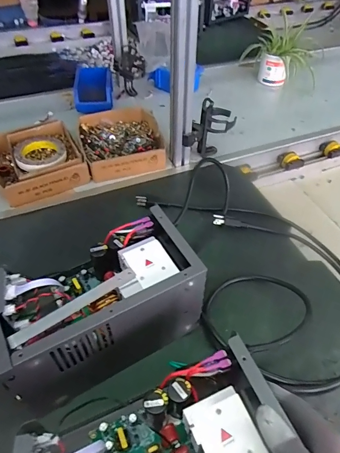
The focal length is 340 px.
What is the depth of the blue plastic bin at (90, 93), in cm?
96.8
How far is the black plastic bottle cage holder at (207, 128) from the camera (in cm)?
80.1
